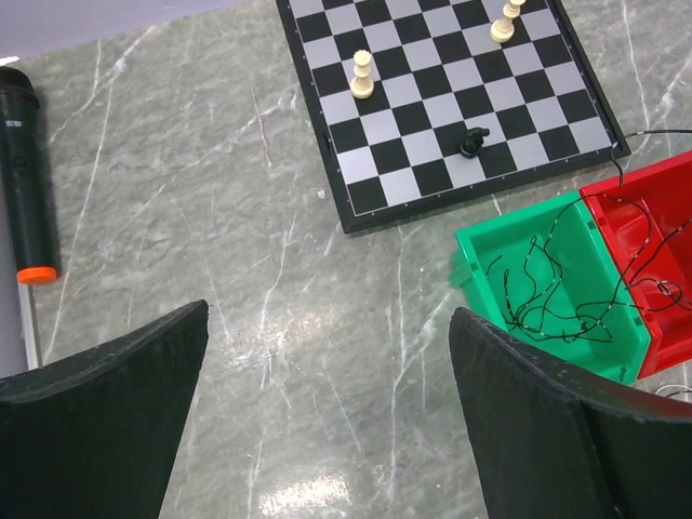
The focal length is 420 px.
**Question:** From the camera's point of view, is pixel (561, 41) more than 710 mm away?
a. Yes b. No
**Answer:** b

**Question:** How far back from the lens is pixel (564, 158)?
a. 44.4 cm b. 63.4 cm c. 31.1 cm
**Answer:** a

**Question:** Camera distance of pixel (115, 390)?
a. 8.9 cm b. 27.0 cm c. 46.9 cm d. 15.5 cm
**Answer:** a

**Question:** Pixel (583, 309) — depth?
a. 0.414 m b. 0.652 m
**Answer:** a

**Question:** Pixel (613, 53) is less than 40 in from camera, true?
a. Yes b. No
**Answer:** a

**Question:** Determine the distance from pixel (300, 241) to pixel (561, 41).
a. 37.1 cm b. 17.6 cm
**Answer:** a

